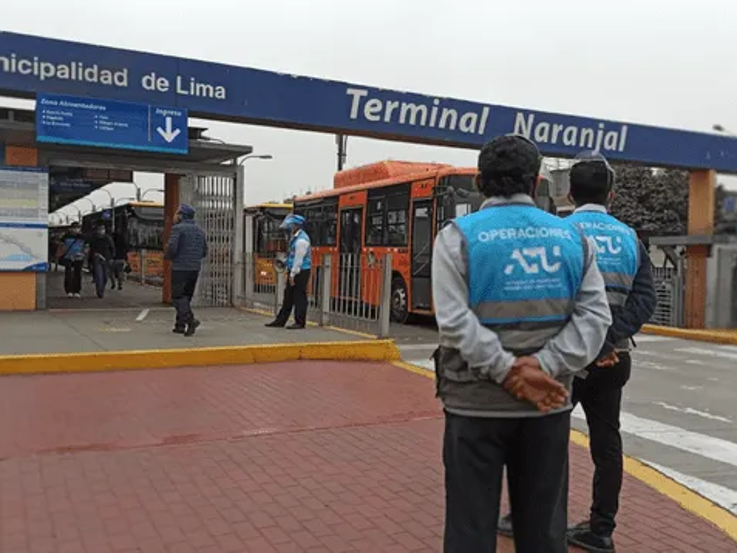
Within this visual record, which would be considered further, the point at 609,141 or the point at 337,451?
the point at 609,141

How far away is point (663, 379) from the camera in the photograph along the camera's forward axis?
31.5 ft

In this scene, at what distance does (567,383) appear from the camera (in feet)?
8.84

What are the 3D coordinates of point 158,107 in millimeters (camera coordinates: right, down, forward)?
(-3408, -2747, 12164)

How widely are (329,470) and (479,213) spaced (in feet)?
9.41

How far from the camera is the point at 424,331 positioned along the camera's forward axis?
14380 millimetres

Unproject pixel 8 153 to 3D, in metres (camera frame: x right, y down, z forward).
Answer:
(-5.81, -1.99, 12.16)

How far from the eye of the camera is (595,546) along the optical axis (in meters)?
3.73

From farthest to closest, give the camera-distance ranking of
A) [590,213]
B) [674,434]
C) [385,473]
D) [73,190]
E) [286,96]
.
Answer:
[73,190], [286,96], [674,434], [385,473], [590,213]

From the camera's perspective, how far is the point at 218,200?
576 inches

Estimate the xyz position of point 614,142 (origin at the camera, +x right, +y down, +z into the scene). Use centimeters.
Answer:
(547, -298, 1649)

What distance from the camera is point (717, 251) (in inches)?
680

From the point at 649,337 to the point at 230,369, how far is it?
9.70m

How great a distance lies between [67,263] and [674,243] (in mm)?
14589

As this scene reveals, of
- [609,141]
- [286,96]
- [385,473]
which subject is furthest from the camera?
[609,141]

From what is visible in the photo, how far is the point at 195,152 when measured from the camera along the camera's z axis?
13.4 meters

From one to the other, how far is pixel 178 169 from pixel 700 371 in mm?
9477

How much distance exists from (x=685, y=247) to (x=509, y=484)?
56.3 feet

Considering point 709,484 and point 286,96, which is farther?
point 286,96

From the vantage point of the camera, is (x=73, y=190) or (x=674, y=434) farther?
(x=73, y=190)

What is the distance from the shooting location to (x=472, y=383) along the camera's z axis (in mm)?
2564

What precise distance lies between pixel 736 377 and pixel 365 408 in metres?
5.92

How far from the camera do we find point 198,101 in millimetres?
12426
